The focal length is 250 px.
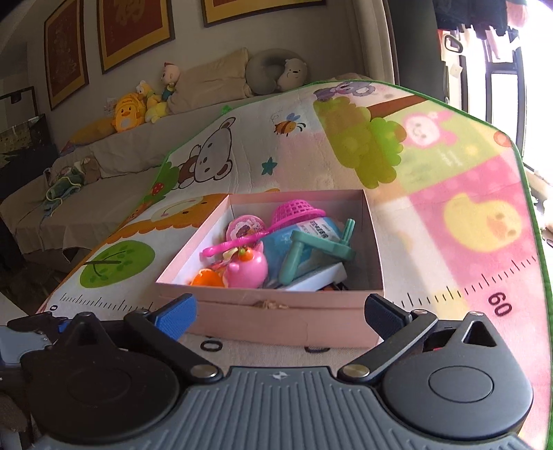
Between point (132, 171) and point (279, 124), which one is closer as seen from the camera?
point (279, 124)

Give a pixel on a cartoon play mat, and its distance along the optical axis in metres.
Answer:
(449, 180), 0.350 metres

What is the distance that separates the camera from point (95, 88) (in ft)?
4.505

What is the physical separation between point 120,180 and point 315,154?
1229 mm

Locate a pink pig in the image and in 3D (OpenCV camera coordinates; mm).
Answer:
(247, 270), at (-29, 34, 231)

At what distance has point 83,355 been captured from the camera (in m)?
0.050

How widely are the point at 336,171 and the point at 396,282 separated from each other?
0.280 meters

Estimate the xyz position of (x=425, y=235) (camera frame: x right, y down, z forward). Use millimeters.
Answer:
(199, 3, 312)

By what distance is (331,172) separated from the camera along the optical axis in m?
0.488

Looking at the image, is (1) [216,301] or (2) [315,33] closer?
(1) [216,301]

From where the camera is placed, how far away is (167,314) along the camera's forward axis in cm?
9.5

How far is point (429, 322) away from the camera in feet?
0.251

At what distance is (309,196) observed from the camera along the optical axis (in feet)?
1.137

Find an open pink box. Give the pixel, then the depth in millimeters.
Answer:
(277, 312), 190 millimeters

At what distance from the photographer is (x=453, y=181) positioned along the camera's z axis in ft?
1.131

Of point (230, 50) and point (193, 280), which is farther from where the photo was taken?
point (230, 50)

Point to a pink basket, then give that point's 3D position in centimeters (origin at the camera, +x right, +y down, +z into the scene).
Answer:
(294, 211), at (1.8, -2.6, 31.1)

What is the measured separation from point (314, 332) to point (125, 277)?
0.301 m

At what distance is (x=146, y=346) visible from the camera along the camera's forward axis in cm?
6.8

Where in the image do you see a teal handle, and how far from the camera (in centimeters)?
(322, 244), 25.3 centimeters

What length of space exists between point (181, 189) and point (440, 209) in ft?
2.240

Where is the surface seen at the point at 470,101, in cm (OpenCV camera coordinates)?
(256.6, -176.0, 240.2)
